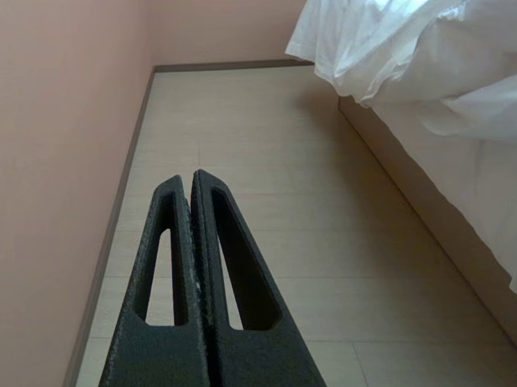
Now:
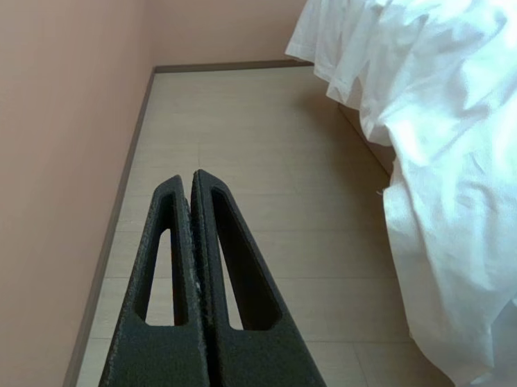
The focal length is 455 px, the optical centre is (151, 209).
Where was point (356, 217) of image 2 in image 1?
[356, 217]
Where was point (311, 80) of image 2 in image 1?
[312, 80]
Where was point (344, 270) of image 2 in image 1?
[344, 270]
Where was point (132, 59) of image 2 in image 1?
[132, 59]
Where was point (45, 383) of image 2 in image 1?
[45, 383]
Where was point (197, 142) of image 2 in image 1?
[197, 142]
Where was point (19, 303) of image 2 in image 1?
[19, 303]
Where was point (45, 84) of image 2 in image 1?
[45, 84]
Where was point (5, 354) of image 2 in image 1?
[5, 353]
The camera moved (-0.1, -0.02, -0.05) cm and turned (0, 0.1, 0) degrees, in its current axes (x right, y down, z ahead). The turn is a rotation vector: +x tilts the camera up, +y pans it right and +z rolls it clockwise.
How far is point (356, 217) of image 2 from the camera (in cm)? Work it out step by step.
Same point in image 1: (356, 217)
Lens distortion: small
Corrected for the turn = (356, 217) rotated by (0, -0.1, 0) degrees = (355, 217)
Disparity in x = 355 - 356 = -1 px, too small to triangulate
Estimated depth ≈ 133.1 cm
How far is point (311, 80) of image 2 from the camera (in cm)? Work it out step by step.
Same point in image 1: (312, 80)
Lens distortion: small
Corrected for the turn = (312, 80) rotated by (0, -0.1, 0) degrees = (311, 80)
Disparity in x = 311 - 311 = 0 px, too small to triangulate
Estimated depth ≈ 236.9 cm
